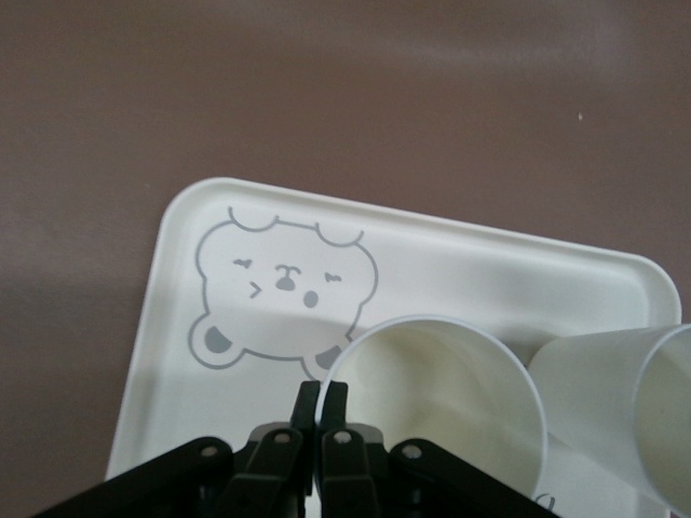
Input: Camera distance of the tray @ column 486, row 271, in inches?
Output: Roughly 9.9 inches from the viewpoint.
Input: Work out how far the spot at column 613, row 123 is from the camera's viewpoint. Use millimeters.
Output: Around 276 millimeters.
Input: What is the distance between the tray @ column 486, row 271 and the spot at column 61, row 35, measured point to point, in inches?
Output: I get 11.2 inches.
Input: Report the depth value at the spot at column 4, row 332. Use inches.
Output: Around 8.7 inches.
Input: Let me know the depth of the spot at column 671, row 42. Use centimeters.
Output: It's about 28.8 centimeters away.
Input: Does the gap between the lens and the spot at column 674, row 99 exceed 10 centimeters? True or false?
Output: True
